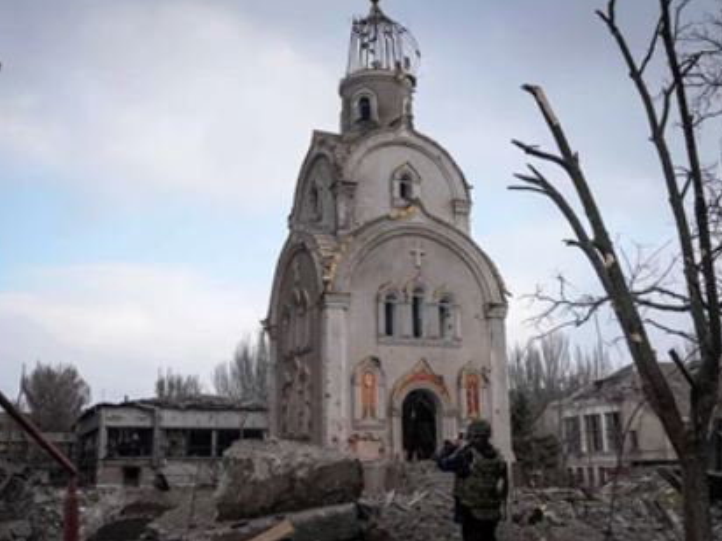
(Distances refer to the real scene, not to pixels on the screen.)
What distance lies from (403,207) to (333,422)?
7.29 metres

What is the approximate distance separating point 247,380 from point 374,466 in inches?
2208

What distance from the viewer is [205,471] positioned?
36404mm

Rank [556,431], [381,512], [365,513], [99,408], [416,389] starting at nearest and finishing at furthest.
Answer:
[365,513]
[381,512]
[416,389]
[99,408]
[556,431]

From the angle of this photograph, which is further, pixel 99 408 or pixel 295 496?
pixel 99 408

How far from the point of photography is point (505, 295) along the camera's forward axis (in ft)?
88.5

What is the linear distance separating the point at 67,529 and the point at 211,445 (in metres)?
29.9

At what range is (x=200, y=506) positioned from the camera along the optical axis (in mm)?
14330

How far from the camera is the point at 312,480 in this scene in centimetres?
1230

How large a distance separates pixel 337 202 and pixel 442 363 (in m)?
6.01

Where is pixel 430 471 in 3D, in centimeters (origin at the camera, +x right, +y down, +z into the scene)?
(178, 517, 2199)

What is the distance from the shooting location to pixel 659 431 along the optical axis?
143ft

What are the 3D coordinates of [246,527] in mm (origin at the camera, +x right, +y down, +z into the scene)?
(-1489, 3357, 11290)

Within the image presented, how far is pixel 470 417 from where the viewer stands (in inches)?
1001

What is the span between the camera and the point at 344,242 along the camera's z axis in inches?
1001

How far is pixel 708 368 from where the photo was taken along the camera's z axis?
409 inches

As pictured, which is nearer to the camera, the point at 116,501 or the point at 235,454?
the point at 235,454

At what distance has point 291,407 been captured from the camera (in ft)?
88.2

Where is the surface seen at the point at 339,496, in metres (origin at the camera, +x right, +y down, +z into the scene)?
(-0.31, 3.25, 12.40)

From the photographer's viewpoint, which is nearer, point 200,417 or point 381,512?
point 381,512

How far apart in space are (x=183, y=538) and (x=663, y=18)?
9266mm

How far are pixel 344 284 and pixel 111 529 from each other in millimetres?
13155

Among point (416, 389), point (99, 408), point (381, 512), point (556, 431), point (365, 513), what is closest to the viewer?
point (365, 513)
